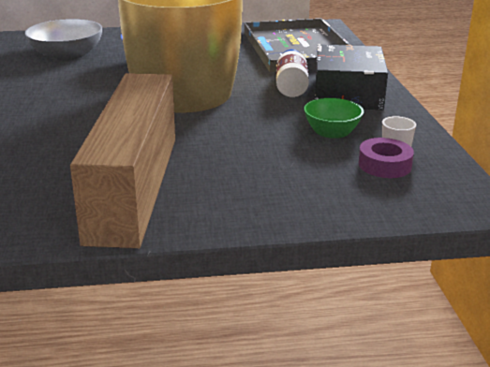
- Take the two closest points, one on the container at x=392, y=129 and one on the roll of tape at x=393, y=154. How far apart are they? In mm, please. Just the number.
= 9
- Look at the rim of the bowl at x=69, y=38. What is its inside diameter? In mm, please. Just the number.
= 112
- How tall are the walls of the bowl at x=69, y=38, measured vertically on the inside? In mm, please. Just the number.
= 33
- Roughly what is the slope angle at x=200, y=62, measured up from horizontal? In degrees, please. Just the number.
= 85
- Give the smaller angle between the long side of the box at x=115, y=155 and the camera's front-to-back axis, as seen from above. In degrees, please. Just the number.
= 3
